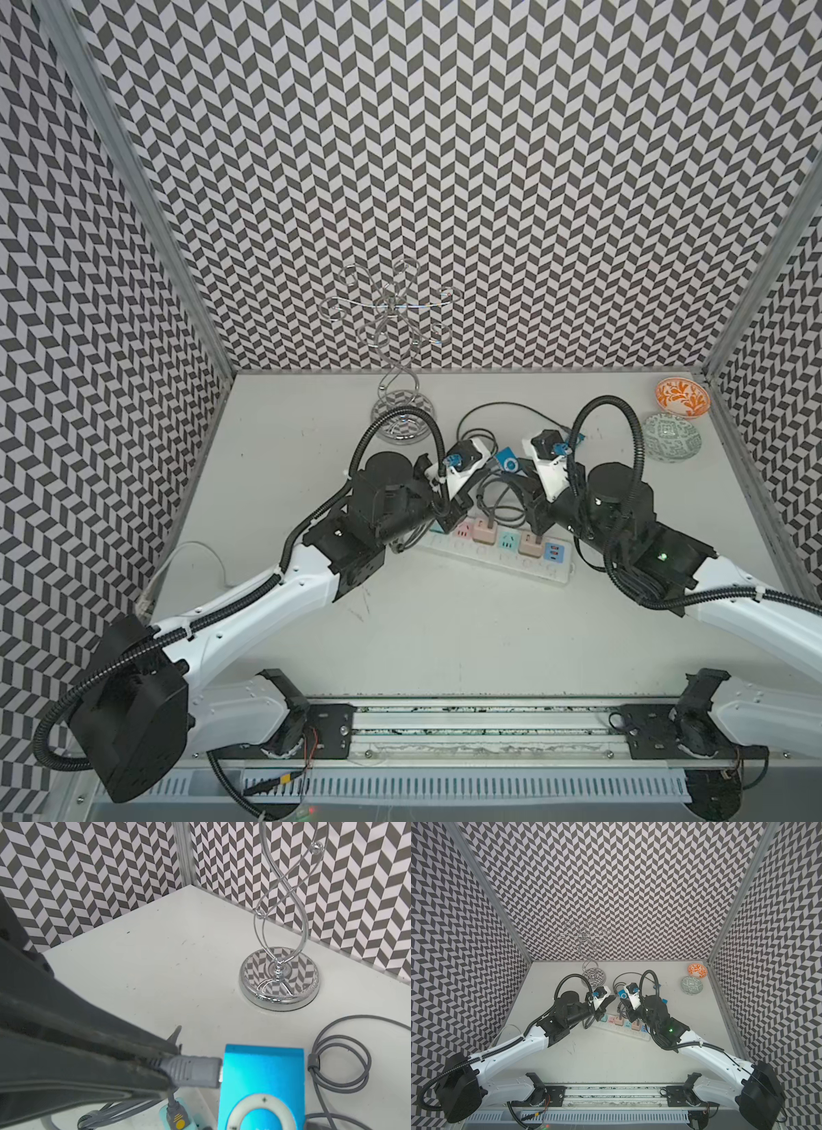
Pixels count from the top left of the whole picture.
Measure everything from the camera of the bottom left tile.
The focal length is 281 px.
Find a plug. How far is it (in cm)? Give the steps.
Location: (193, 1069)
Edge pixels: (162, 1070), (221, 1072)
Span in pixels = sqrt((221 - 162)**2 + (1072 - 1070)**2) = 59 px
Physical span ~ 2.3 cm
Distance from the camera = focal length * physical span / span in pixels = 281 * 2.3 / 59 = 11.0 cm
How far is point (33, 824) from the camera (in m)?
0.524
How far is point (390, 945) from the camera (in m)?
0.494
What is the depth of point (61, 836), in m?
0.566
